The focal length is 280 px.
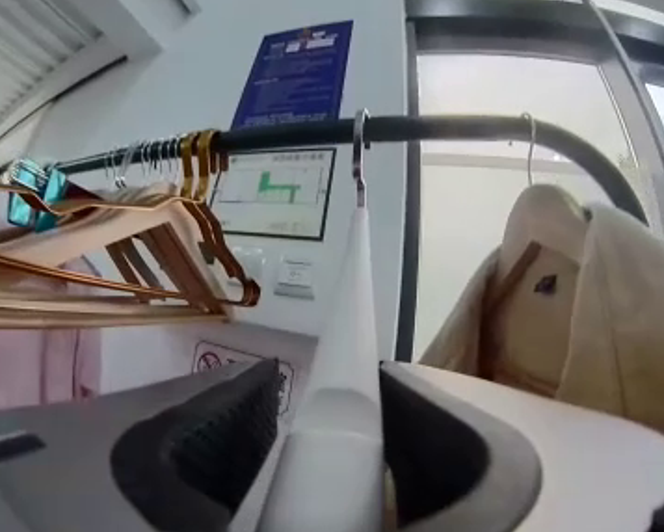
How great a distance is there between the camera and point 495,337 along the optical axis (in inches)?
9.80

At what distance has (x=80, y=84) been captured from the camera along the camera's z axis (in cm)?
113.8

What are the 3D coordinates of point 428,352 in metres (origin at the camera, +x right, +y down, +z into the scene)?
(0.096, 0.087, 0.273)

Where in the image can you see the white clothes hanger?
[339, 363]

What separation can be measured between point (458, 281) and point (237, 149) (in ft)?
2.49

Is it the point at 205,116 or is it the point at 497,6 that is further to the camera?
the point at 497,6

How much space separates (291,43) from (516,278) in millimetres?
860

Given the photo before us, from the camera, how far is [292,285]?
0.53 meters

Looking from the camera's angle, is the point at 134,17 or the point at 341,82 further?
the point at 134,17

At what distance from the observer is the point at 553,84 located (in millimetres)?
856

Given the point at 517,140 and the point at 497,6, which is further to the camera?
the point at 497,6

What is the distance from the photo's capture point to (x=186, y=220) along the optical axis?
301 millimetres

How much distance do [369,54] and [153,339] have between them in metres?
0.93

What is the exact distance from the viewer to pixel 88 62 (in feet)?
3.43

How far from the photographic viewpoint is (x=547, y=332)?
0.18 metres

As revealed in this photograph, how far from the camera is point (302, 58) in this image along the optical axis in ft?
2.13

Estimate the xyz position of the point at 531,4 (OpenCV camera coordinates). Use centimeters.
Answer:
(91.7, -112.1, 77.8)

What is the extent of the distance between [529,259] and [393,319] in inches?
12.48
